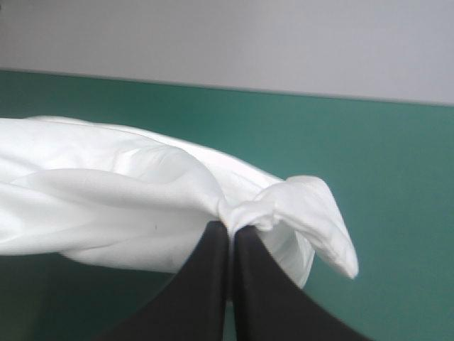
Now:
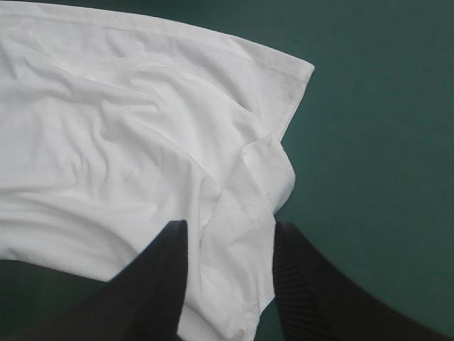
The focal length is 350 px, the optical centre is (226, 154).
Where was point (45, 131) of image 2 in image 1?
out of view
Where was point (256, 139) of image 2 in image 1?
out of view
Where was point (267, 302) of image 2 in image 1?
out of view
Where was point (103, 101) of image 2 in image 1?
out of view
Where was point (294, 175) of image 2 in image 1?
out of view
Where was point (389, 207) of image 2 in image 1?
out of view
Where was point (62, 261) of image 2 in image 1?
out of view
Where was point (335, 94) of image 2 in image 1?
out of view
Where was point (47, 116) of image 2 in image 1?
out of view
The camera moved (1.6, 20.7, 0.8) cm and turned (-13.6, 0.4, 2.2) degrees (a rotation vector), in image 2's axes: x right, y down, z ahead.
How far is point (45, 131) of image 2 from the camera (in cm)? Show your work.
Match in image 1: out of view, so can't triangulate
Depth by eye ≈ 40.2 cm
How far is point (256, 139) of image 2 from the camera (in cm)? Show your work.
Match in image 1: out of view, so can't triangulate
Depth by eye ≈ 37.0 cm
